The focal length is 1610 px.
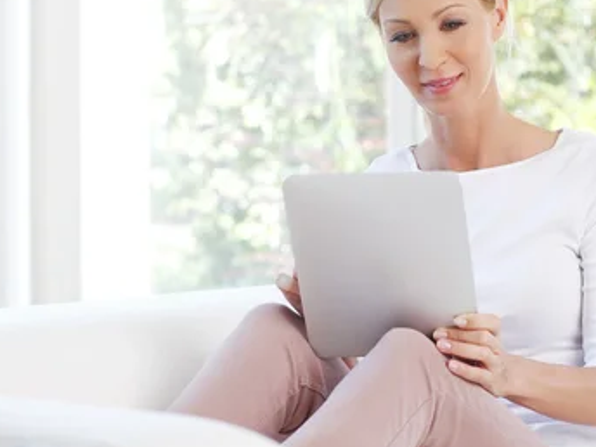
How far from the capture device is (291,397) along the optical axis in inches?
82.1

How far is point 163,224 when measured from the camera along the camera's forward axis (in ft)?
15.9

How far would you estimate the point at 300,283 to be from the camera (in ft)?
6.58

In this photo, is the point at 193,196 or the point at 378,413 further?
the point at 193,196

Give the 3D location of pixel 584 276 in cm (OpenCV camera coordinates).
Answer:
(40, 7, 223)

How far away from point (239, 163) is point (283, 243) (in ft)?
0.88

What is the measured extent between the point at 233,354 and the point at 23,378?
277 millimetres

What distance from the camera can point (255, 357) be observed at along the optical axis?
206 centimetres

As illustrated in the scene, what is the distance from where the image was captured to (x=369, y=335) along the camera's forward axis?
6.59 ft

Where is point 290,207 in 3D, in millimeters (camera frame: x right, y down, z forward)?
(-9, -20, 1972)

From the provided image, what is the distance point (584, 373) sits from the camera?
2.10m

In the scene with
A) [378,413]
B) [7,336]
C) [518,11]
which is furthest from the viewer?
[518,11]

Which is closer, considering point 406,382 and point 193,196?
point 406,382

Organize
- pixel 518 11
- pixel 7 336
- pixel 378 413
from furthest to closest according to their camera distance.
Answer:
1. pixel 518 11
2. pixel 7 336
3. pixel 378 413

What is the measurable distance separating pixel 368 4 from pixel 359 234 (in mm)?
528

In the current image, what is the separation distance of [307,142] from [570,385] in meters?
2.61

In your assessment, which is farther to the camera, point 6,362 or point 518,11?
point 518,11

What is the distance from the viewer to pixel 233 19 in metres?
4.72

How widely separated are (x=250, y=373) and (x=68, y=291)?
2.84 metres

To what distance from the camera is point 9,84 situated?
15.7 ft

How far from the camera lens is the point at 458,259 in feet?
6.37

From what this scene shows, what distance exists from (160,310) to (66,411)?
1.13 m

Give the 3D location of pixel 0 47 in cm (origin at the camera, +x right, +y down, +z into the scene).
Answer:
(-87, -52, 477)
